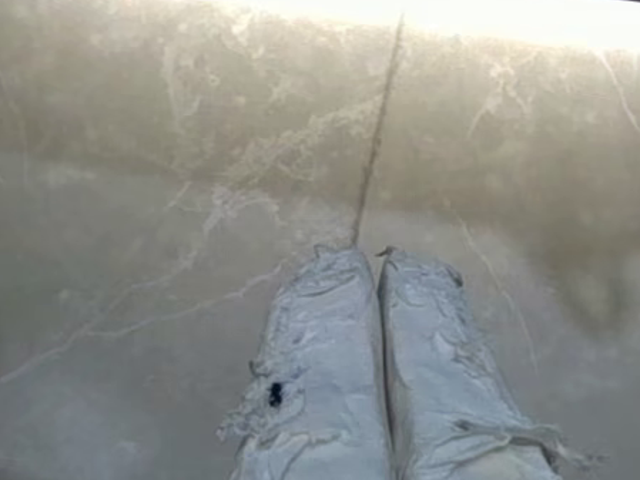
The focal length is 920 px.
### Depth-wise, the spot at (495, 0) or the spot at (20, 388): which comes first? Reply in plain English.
It's the spot at (20, 388).

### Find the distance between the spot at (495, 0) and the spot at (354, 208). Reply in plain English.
Best guess: 0.241 meters.

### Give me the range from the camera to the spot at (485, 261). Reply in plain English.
Looks like 0.725 meters.

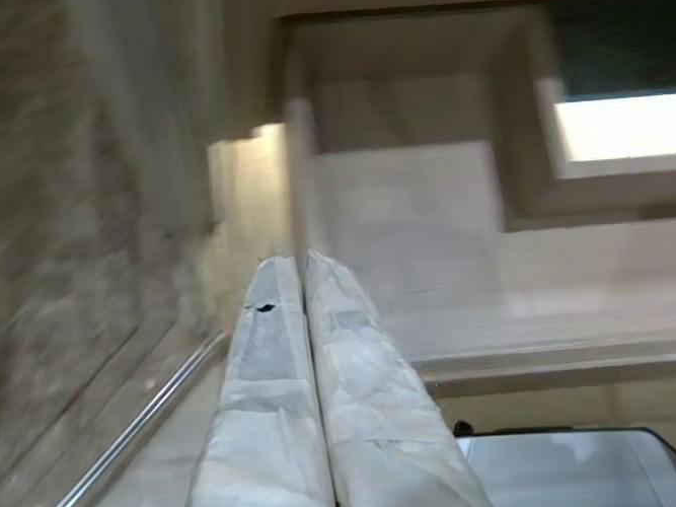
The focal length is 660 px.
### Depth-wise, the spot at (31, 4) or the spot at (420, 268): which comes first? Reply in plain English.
It's the spot at (420, 268).

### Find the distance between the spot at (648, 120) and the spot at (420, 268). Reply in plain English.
Best guess: 0.372 meters.

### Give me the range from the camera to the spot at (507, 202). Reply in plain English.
Looks like 0.825 meters.

